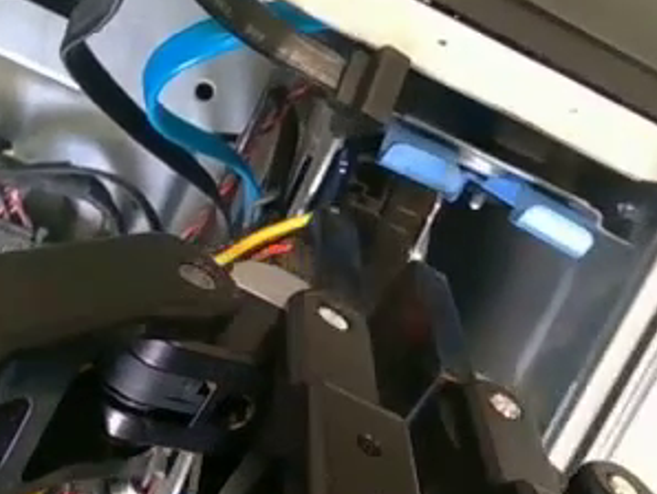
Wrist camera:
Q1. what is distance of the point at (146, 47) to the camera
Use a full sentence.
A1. From where the picture was taken, the point at (146, 47) is about 22.0 centimetres away.

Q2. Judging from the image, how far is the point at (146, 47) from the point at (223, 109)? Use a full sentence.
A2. In the real scene, the point at (146, 47) and the point at (223, 109) are separated by 2.4 centimetres, point to point.

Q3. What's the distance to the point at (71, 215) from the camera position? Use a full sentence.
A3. From the viewpoint of this photo, the point at (71, 215) is 31.5 centimetres away.

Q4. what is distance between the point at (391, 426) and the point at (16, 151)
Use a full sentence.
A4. Taking depth into account, the point at (391, 426) and the point at (16, 151) are 24.9 centimetres apart.

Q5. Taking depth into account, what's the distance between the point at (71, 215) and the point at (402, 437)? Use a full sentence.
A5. Between the point at (71, 215) and the point at (402, 437), the distance is 24.4 centimetres.

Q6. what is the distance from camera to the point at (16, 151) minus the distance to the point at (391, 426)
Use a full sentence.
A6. Relative to the point at (391, 426), the point at (16, 151) is further back by 21.3 centimetres.

